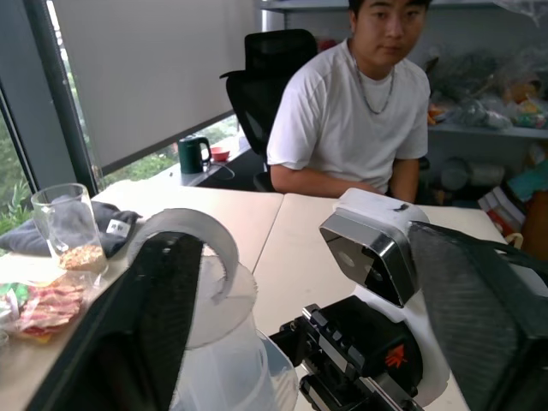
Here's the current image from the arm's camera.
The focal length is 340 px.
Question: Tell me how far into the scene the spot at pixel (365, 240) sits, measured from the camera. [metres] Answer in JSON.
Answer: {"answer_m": 0.136}

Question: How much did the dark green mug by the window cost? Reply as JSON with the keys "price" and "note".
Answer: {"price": null, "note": "The price can't be told from the photo."}

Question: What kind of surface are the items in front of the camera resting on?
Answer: A pale tabletop

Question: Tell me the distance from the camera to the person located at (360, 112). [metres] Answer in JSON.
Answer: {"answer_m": 0.891}

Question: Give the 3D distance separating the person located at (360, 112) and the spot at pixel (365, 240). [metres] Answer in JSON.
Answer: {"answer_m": 0.822}

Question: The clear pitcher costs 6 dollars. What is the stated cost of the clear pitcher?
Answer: 6 dollars

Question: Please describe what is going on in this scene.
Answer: Someone in a white T-shirt and a necklace sits behind a pale table, facing the camera. On the table are a clear pitcher, a glass with something grainy in it, some packaged items and a white and black device. Behind are a window with a blind, a black office chair and shelves filled with bags and other items.

